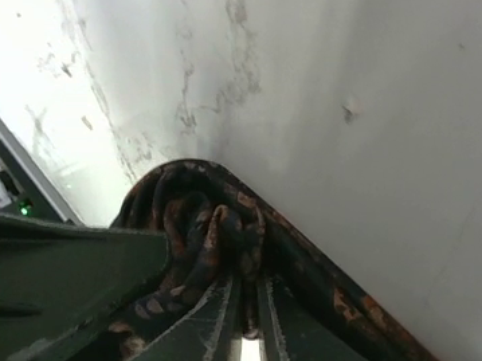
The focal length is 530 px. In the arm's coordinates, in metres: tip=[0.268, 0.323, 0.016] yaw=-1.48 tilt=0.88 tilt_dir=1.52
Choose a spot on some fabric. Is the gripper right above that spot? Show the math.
Fabric: pixel (222, 228)
Where the gripper would land: (270, 262)
Gap right in the picture ≈ -0.004 m
Gap up in the picture ≈ 0.019 m
Picture right, in the arm's axes = (cos(yaw), sin(yaw)) = (cos(-1.48), sin(-1.48)) = (0.091, -0.996)
Picture up, in the arm's axes = (-sin(yaw), cos(yaw)) = (0.996, 0.091)
Move = gap right × picture right + gap up × picture up = -0.004 × (0.091, -0.996) + 0.019 × (0.996, 0.091) = (0.019, 0.006) m
New position = tip + move = (0.268, 0.323) + (0.019, 0.006) = (0.287, 0.329) m
Length of the move = √(0.019² + 0.006²) = 0.01992 m
Lined up (within 0.02 m)? 0.01992 < 0.02, so yes
